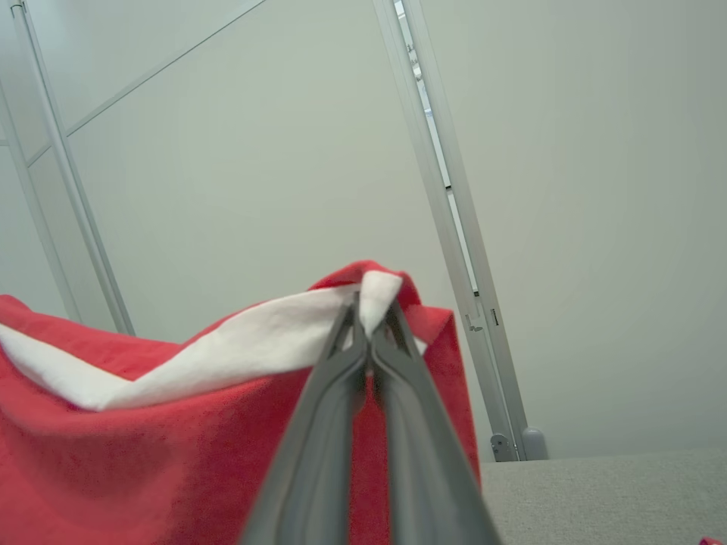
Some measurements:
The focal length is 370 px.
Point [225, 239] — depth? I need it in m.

About 0.904 meters

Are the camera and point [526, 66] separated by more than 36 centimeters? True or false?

True

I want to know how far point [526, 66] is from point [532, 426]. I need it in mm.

About 675 millimeters

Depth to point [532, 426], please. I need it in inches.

About 29.8 inches

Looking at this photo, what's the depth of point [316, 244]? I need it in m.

About 0.829 meters

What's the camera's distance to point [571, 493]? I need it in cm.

About 40.8 centimeters

